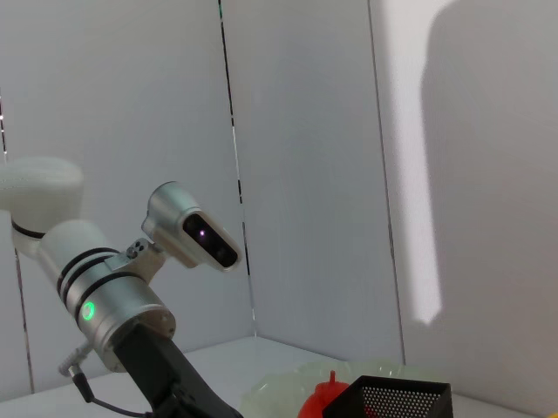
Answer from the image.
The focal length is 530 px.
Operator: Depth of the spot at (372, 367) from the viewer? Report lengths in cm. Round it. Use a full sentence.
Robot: From the lens, the spot at (372, 367) is about 63 centimeters away.
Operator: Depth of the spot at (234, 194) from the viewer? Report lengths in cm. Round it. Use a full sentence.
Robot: From the lens, the spot at (234, 194) is about 105 centimeters away.
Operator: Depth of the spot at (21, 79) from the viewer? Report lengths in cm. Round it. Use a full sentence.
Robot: From the lens, the spot at (21, 79) is about 86 centimeters away.
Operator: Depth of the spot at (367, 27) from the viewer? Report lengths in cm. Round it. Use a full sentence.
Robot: From the lens, the spot at (367, 27) is about 72 centimeters away.
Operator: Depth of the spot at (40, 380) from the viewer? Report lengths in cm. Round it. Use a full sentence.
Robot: From the lens, the spot at (40, 380) is about 87 centimeters away.
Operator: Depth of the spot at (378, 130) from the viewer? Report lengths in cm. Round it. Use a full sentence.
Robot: From the lens, the spot at (378, 130) is about 72 centimeters away.
